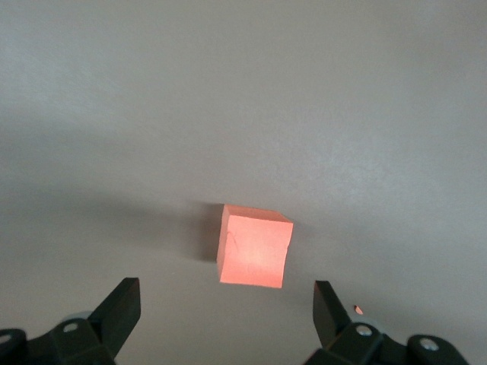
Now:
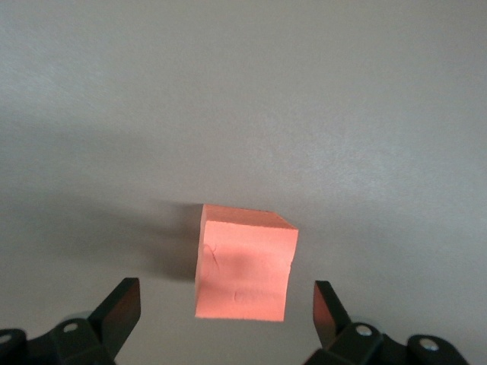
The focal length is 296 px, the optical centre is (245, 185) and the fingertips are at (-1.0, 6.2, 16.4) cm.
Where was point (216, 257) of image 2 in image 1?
[235, 240]
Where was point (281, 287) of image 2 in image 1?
[280, 263]
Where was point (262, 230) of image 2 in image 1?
[268, 223]
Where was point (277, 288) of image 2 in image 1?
[277, 264]
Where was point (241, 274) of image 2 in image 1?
[252, 253]
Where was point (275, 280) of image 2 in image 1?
[276, 258]
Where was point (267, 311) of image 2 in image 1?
[270, 280]
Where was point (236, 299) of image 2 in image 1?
[248, 271]
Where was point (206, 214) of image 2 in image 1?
[227, 211]
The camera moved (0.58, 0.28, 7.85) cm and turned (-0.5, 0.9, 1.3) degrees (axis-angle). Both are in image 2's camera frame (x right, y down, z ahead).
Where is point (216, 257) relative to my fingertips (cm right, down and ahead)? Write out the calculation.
Same point in image 1: (235, 240)
Lens distortion: small
Corrected for the turn = (235, 240) rotated by (0.5, -0.9, -1.3) degrees = (232, 238)
Disparity in y = 238 - 257 = -19 px
Pixels from centre = 238 - 185 = 53 px
Depth = (focal length · move down - pixels from centre · move ahead) / disparity = (296 · 0.28 - 53 · 7.85) / (-19) = (82.88 - 416.05) / (-19) = -333.17 / (-19) = 17.5 cm
Right of the camera = (x - centre x) · depth / focal length = (216 - 245) · 17.5 / 296 = -1.7 cm
Down from the camera = (y - centre y) · depth / focal length = (257 - 185) · 17.5 / 296 = 4.3 cm
Offset = (right, down, depth) - fingertips = (-1.7, 4.3, 17.5) - (-1.0, 6.2, 16.4) = (-0.7, -1.9, 1.1) cm
Between the fingers? no
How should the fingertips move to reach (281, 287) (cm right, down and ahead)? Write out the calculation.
Same point in image 1: (280, 263)
Lens distortion: small
Corrected for the turn = (280, 263) rotated by (0.5, -0.9, -1.3) degrees = (277, 259)
Disparity in y = 259 - 287 = -28 px
Pixels from centre = 259 - 185 = 74 px
Depth = (focal length · move down - pixels from centre · move ahead) / disparity = (296 · 0.28 - 74 · 7.85) / (-28) = (82.88 - 580.9) / (-28) = -498.02 / (-28) = 17.8 cm
Right of the camera = (x - centre x) · depth / focal length = (281 - 245) · 17.8 / 296 = 2.2 cm
Down from the camera = (y - centre y) · depth / focal length = (287 - 185) · 17.8 / 296 = 6.1 cm
Offset = (right, down, depth) - fingertips = (2.2, 6.1, 17.8) - (-1.0, 6.2, 16.4) = (3.2, -0.1, 1.4) cm
Between the fingers? maybe
